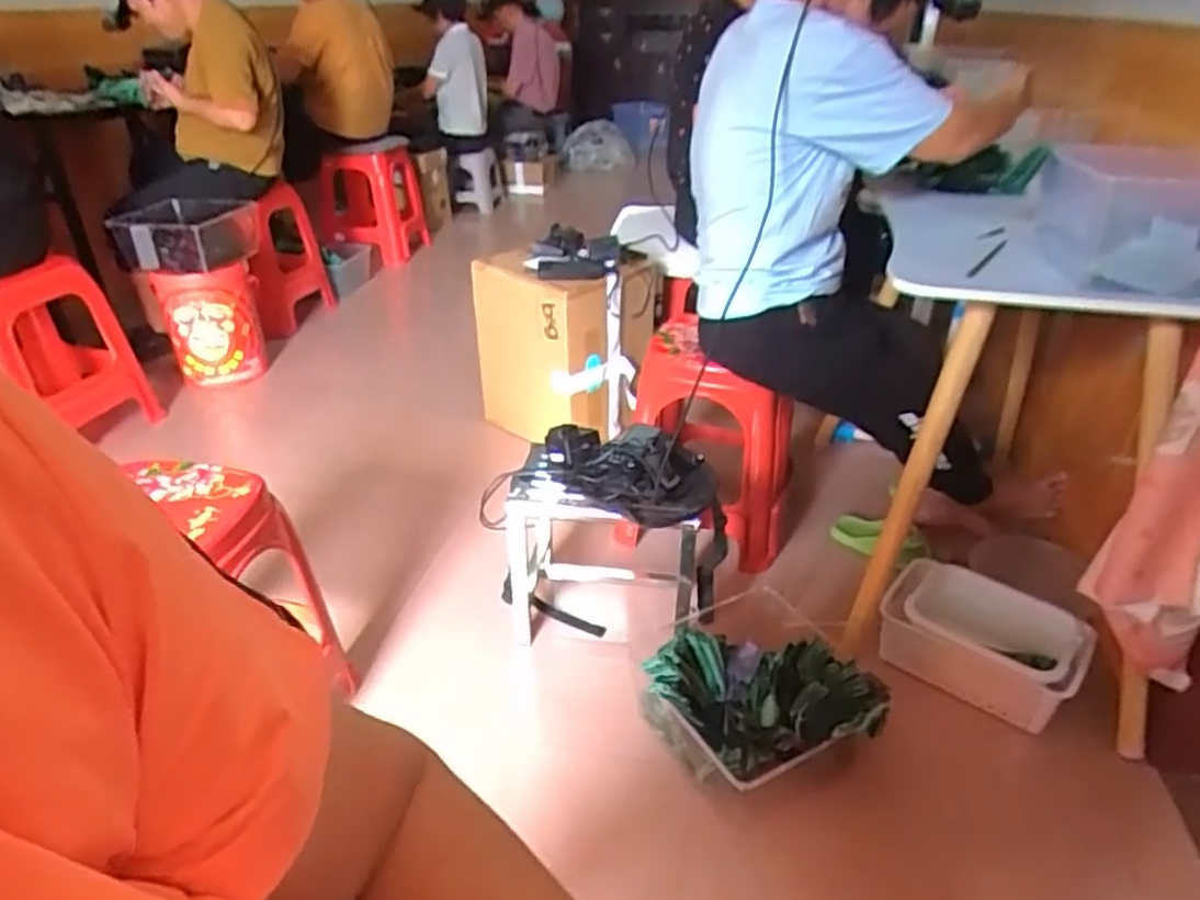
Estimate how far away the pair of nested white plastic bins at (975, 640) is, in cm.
135.9
